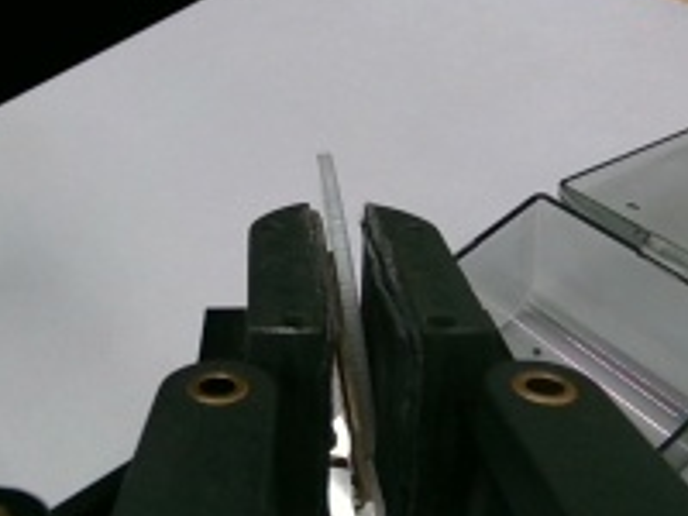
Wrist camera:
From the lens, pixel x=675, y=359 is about 20.4 centimeters away.
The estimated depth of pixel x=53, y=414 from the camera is 23.4 centimeters.
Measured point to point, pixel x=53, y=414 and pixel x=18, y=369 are 2.6 centimeters apart.
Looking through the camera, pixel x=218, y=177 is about 30.4 centimeters away.
